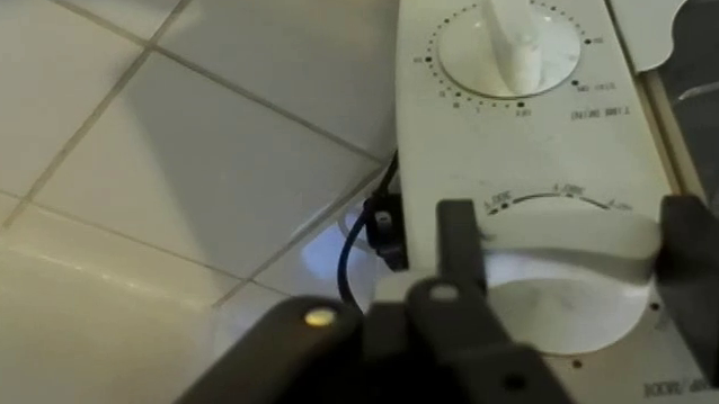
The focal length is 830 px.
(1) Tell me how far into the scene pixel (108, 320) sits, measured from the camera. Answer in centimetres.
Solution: 42.0cm.
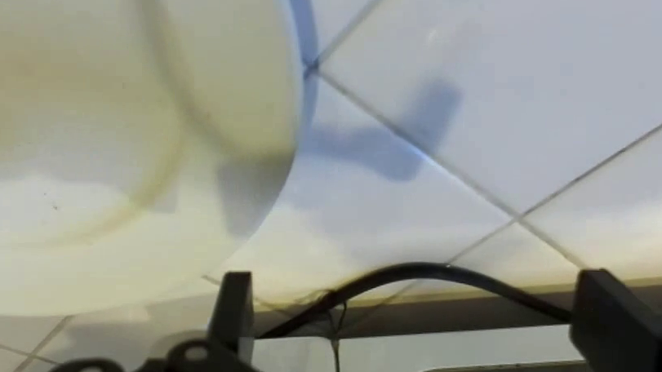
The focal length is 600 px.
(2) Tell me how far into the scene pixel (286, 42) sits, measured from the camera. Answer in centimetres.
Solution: 16.2cm.
